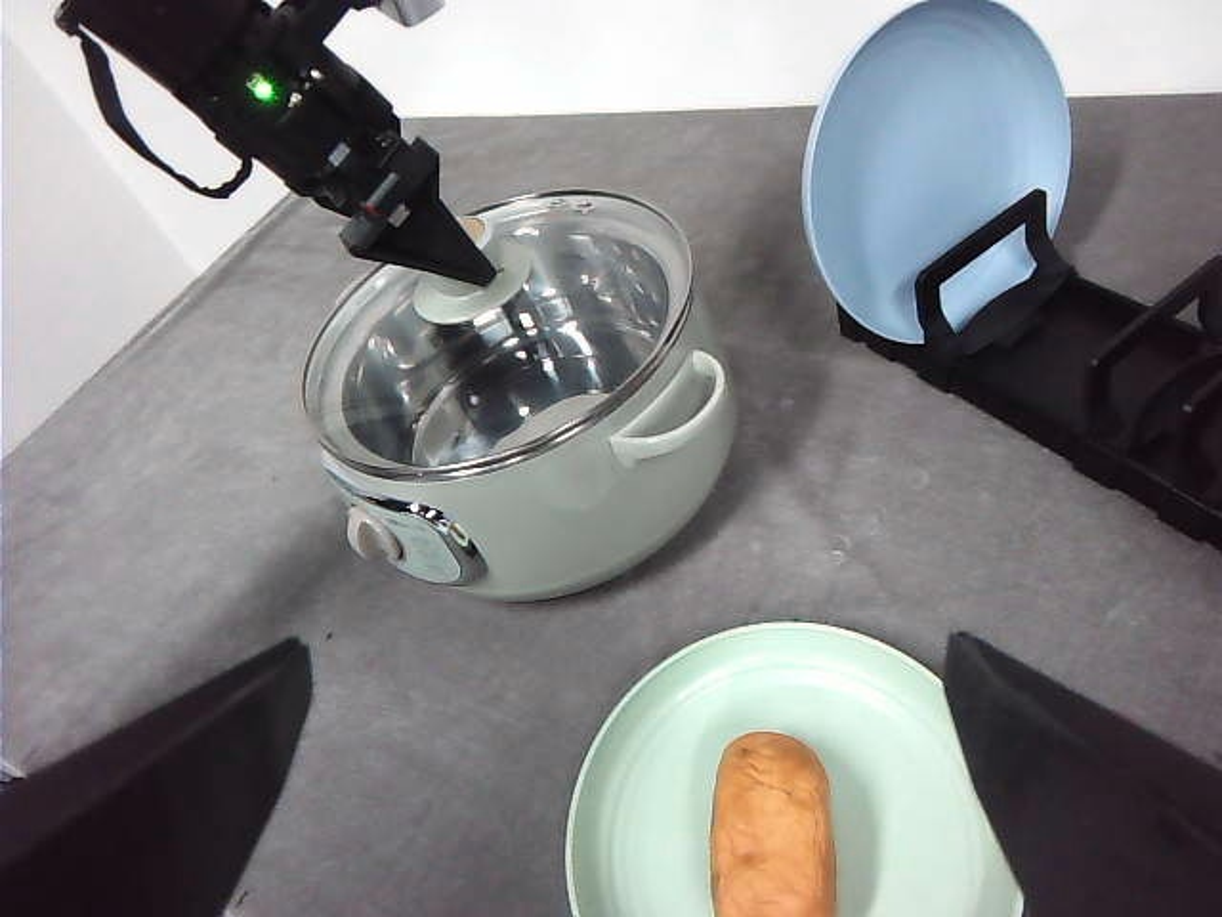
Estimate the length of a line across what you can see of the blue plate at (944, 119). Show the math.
Physical span ≈ 18.9 cm
Opposite edges: (815, 256), (1049, 57)
Apparent span = √((1049 - 815)² + (256 - 57)²) = 307 px
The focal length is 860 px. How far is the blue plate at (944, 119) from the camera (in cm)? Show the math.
Depth = focal length · physical span / apparent span = 860 · 18.9 / 307 = 52.9 cm
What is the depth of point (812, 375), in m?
0.59
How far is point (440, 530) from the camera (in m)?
0.45
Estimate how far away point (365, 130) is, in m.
0.40
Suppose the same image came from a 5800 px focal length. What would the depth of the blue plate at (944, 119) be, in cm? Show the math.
Depth = focal length · physical span / apparent span = 5800 · 18.9 / 307 = 357.1 cm
